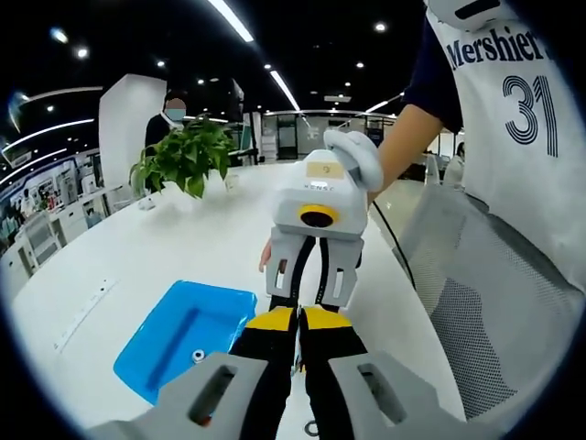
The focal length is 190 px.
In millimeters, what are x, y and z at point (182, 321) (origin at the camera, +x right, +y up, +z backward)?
(-154, -138, -207)

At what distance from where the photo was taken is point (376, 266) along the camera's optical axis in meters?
0.32

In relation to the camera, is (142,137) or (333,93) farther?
(333,93)

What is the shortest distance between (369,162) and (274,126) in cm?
550.9

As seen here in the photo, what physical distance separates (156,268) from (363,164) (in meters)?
0.42

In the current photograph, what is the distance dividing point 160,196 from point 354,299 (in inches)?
42.57

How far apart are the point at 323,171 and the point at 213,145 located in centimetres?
56.2

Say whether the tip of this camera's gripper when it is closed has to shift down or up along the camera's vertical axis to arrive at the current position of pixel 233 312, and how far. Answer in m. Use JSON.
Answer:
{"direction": "down", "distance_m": 0.060}

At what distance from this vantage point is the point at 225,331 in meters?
0.21

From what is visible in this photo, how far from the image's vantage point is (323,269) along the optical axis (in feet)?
0.57

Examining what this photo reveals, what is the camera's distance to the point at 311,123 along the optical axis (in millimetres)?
4929

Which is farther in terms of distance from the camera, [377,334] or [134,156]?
[134,156]

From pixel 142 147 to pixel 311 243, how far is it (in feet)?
10.95

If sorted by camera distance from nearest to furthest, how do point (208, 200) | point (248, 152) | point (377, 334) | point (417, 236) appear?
point (377, 334) → point (417, 236) → point (208, 200) → point (248, 152)

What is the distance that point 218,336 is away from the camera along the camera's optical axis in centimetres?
19.7

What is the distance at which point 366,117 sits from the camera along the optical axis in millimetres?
4754

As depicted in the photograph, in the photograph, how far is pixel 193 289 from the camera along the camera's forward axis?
0.730 feet

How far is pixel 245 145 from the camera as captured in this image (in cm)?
170.2

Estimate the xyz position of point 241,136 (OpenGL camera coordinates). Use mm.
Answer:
(-504, 798, -1649)

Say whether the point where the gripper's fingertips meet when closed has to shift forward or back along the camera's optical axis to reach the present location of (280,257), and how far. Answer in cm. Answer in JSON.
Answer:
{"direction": "forward", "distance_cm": 6.1}

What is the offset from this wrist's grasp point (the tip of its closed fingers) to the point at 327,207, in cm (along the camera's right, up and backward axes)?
(2.0, 6.8, -2.2)

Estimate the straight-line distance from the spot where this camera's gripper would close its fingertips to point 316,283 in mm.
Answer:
187

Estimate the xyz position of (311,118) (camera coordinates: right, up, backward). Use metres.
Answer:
(0.477, 2.870, -4.885)

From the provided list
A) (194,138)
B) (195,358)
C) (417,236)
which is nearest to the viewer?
(195,358)

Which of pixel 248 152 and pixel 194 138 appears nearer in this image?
pixel 194 138

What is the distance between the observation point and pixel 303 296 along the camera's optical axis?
0.27 m

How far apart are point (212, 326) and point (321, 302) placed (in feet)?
0.52
